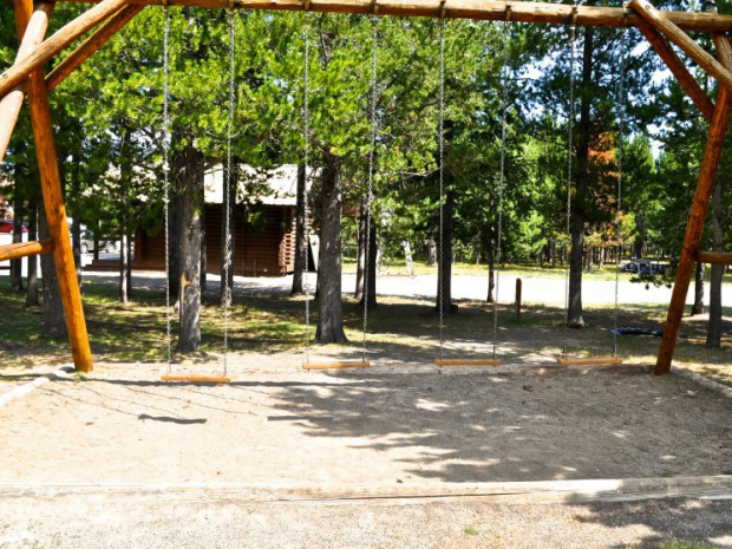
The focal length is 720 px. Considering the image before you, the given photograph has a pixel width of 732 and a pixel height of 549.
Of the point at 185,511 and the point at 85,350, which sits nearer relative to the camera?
the point at 185,511

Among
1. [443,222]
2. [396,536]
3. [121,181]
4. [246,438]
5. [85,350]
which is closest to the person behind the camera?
[396,536]

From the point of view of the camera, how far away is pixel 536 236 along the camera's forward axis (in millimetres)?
39602

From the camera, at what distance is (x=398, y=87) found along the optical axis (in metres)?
11.3

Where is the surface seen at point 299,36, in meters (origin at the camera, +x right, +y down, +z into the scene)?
(-0.93, -3.36, 10.17)

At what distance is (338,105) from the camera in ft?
30.1

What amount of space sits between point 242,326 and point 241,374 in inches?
271

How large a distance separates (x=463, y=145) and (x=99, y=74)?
6.71 metres

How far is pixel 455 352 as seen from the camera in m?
11.8

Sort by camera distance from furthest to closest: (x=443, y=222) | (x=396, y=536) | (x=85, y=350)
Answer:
(x=443, y=222)
(x=85, y=350)
(x=396, y=536)

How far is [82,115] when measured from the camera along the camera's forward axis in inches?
342

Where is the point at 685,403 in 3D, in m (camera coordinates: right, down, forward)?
(3.40, 1.37, 7.46)

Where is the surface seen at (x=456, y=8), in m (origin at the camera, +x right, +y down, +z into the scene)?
(0.91, -2.67, 7.17)

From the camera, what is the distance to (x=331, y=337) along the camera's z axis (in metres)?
12.6

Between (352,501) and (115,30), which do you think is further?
(115,30)

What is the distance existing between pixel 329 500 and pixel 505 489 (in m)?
1.17

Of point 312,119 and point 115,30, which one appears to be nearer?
point 115,30

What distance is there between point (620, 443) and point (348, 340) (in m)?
7.48

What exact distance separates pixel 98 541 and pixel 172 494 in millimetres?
624

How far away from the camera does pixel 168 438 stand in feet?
20.1

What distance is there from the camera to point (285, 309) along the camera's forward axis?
18215 mm

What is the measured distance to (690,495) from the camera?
4.80 meters

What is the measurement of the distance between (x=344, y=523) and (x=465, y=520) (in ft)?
2.47
